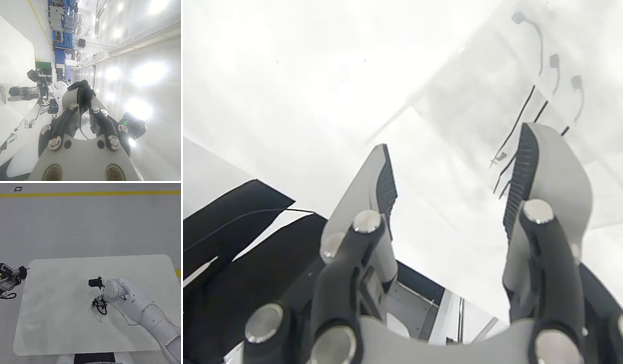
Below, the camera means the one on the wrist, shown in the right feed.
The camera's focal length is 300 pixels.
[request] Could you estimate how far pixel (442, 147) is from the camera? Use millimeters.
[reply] 186 mm.
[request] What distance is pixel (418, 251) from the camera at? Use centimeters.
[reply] 30.4 cm.
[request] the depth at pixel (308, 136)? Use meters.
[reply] 0.259 m.
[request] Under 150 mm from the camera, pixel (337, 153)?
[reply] Nope.
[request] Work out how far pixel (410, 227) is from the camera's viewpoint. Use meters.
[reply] 0.278 m.
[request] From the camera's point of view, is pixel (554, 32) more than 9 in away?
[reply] Nope.
